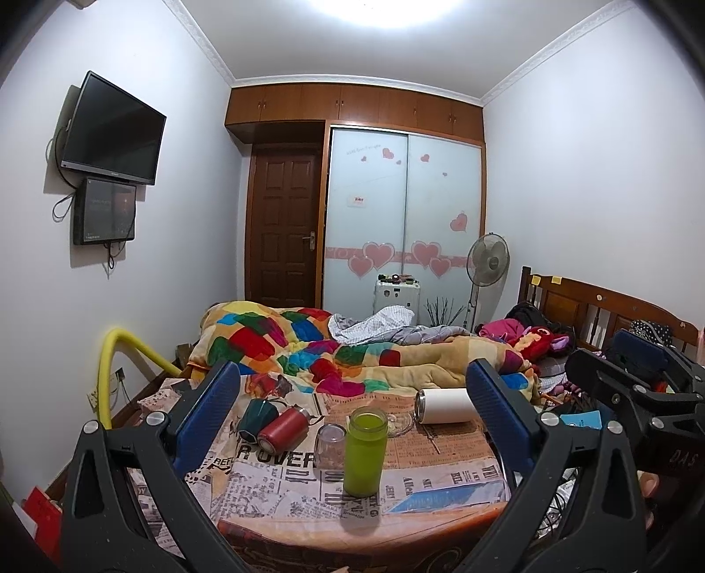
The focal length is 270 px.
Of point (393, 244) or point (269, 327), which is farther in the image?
point (393, 244)

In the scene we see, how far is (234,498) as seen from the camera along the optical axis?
32.1cm

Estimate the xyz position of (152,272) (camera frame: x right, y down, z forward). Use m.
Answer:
(-1.240, -0.072, 1.342)

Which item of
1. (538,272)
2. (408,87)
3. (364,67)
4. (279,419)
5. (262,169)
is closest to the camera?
(279,419)

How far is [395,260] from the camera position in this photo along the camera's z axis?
7.911ft

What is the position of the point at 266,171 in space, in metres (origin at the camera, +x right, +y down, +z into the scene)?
(-0.974, -1.276, 2.784)

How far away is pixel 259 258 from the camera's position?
294.8 centimetres

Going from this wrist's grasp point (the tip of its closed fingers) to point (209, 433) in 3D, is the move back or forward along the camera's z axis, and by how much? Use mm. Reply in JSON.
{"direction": "back", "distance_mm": 47}

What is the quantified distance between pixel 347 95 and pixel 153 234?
6.596 ft

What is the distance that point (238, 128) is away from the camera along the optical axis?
7.231 feet

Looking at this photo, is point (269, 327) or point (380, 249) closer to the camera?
point (269, 327)

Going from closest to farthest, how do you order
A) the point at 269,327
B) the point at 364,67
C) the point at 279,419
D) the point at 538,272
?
the point at 279,419 → the point at 269,327 → the point at 538,272 → the point at 364,67

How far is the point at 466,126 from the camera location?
216.4cm

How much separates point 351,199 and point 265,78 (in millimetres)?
1538

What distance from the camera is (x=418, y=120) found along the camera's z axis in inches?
84.32

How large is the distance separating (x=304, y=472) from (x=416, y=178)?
7.809 ft

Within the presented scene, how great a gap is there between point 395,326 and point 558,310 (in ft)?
3.407

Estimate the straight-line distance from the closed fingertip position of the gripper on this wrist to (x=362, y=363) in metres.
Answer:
0.926

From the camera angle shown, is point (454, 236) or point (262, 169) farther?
point (262, 169)

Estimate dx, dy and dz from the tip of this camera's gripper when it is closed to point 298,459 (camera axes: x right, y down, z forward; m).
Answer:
(-0.106, 0.307, 0.313)

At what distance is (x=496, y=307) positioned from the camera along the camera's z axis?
6.975 ft

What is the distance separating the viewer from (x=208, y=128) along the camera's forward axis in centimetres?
177.8

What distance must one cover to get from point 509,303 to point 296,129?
251.4 cm

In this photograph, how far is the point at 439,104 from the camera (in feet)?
6.921

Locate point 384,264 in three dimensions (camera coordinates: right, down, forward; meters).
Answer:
(0.280, -0.175, 2.415)

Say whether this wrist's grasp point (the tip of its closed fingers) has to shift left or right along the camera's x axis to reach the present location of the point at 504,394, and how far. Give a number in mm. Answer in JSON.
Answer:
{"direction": "right", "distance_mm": 60}

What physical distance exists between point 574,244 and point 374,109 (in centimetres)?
198.1
